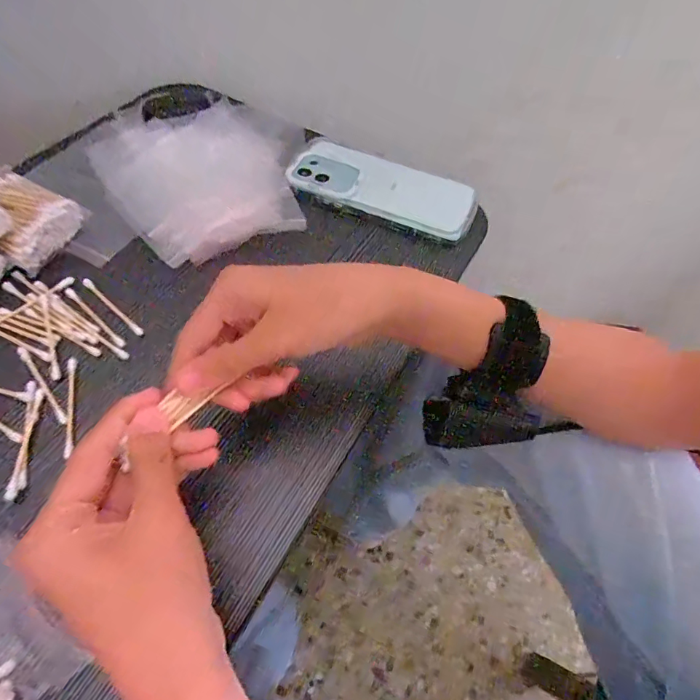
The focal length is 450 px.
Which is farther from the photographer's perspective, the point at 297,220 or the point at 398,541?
the point at 398,541

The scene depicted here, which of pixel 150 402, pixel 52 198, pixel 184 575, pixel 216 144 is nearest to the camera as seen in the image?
pixel 184 575

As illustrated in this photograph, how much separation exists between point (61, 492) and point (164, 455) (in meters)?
0.043

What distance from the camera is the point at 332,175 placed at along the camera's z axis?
404mm

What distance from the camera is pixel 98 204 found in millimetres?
363

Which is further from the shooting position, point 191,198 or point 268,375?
point 191,198

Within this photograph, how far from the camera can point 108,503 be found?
188 millimetres

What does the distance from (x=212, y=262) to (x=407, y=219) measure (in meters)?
0.166

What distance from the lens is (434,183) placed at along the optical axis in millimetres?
412

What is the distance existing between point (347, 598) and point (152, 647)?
0.565 m

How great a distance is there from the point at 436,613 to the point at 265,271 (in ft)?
2.047

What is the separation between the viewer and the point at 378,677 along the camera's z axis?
24.23 inches

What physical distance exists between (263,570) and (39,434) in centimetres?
15.6

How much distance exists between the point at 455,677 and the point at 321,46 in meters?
0.777

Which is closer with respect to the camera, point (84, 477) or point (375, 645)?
point (84, 477)

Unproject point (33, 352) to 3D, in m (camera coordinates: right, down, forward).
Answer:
(-0.209, 0.002, 0.299)

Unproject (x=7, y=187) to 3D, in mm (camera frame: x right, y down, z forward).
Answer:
(-256, -122, 339)

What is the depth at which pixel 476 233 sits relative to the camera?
0.384m

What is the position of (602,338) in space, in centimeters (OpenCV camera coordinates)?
(16.3, -0.7, 29.3)

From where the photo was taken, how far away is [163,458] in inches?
8.37

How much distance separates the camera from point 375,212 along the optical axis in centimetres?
39.1

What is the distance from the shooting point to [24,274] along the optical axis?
0.330 m

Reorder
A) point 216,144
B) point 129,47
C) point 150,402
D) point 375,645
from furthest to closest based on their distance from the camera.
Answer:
point 375,645 > point 129,47 > point 216,144 > point 150,402
